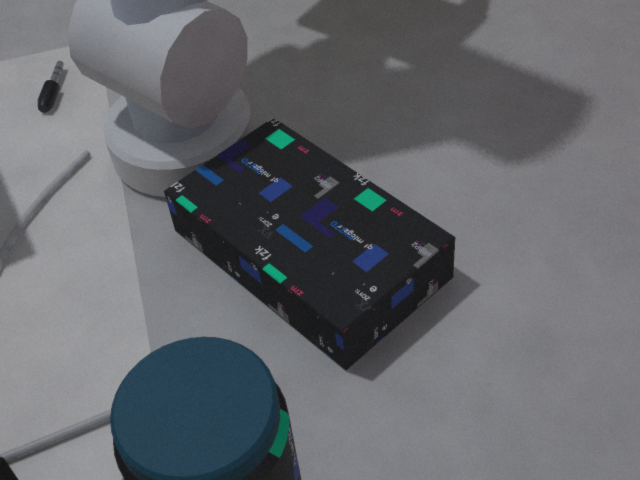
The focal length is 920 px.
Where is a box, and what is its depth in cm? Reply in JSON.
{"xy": [312, 239], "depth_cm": 56.8}
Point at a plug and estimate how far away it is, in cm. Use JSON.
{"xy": [50, 89], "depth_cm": 73.3}
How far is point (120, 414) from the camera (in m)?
0.392
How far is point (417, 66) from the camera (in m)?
0.737
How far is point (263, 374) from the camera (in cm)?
40.0
